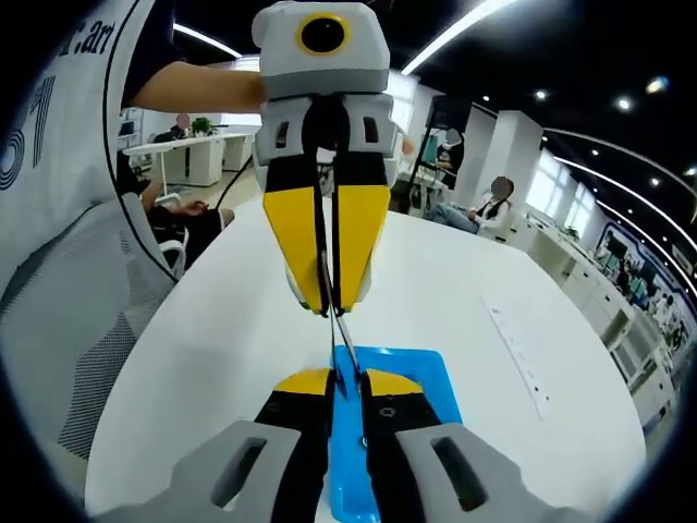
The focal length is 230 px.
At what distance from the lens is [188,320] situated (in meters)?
0.242

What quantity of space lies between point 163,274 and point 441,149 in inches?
79.44

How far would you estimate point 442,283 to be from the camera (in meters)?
0.465

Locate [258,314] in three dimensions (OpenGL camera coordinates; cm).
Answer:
(-12.3, -6.4, -28.8)

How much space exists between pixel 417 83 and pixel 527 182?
2786 millimetres

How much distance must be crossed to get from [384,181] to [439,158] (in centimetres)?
204.2

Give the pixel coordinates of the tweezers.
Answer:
(335, 316)

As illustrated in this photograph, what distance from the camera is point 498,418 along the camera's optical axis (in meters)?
0.209

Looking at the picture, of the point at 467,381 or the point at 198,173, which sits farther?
the point at 198,173

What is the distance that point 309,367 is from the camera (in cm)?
24.3

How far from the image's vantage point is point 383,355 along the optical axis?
8.84 inches

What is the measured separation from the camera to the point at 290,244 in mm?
79

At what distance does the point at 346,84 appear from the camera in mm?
108

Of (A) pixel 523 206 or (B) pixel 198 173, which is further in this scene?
(A) pixel 523 206

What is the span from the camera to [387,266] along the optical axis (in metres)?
0.474

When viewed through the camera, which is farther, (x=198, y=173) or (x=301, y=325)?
(x=198, y=173)

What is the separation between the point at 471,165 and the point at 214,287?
4.867 m

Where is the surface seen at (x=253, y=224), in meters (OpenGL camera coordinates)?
(-0.225, 0.097, -0.496)
